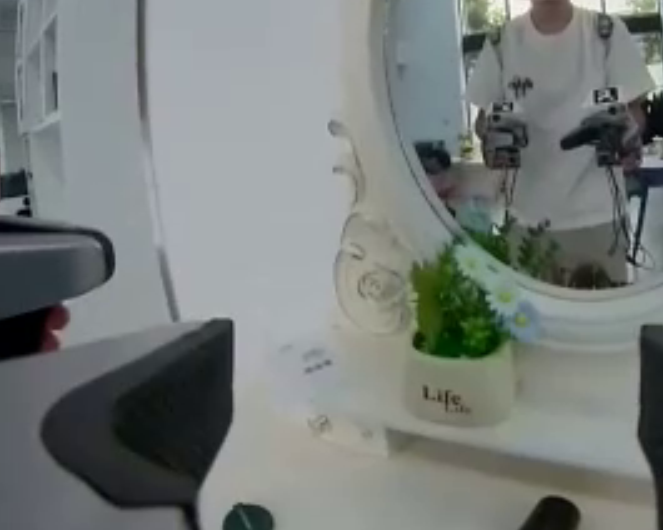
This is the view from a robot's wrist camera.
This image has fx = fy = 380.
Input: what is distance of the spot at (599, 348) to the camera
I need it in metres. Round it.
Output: 0.35 metres
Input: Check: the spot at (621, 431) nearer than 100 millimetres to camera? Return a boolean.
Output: false
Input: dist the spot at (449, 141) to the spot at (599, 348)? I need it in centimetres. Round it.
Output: 29 centimetres
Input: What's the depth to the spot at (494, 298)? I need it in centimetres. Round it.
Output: 32 centimetres
